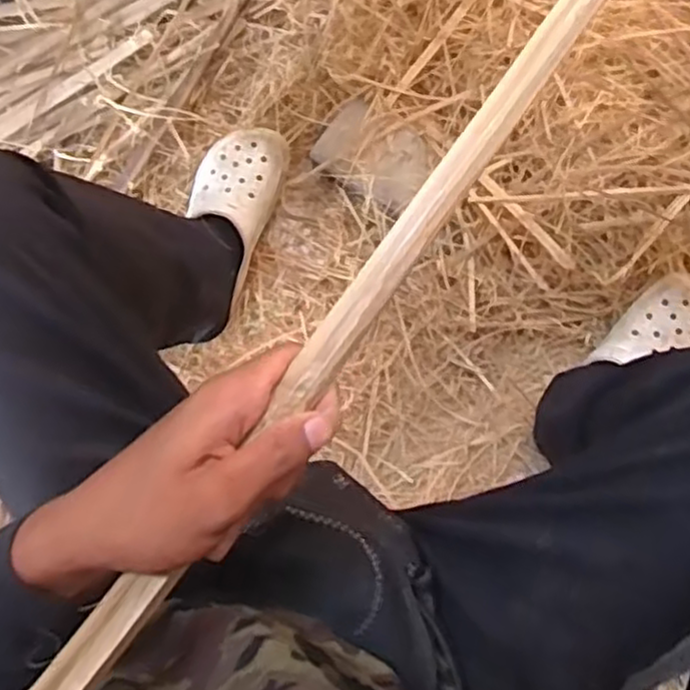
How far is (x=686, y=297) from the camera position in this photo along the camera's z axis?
76.7 cm

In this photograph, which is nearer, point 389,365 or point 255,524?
point 255,524

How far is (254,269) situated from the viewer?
0.902 metres

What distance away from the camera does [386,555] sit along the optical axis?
51.5cm

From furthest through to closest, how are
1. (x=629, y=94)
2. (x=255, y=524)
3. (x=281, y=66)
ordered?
1. (x=281, y=66)
2. (x=629, y=94)
3. (x=255, y=524)

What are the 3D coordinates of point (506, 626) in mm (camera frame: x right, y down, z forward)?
(110, 182, 508)

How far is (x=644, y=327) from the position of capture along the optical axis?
79.0 centimetres

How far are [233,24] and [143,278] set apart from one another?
42.9 centimetres

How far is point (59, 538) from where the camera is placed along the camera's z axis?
0.329 meters

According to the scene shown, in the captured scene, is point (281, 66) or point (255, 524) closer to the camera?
point (255, 524)

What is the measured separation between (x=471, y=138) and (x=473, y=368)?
552 mm

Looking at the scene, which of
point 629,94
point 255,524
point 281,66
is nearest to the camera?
point 255,524

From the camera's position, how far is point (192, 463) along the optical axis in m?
0.317

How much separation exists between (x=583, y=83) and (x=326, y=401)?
65.2 centimetres

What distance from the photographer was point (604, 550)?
474mm

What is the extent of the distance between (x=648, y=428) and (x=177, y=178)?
2.135 feet

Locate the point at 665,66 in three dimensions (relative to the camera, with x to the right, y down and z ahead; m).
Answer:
(0.380, -0.328, 0.776)

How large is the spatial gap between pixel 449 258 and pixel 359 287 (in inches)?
20.72

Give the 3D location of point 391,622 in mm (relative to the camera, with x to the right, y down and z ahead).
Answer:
(33, 176, 506)

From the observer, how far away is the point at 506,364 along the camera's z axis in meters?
0.875

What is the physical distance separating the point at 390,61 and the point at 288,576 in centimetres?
61.0

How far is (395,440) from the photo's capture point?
886mm
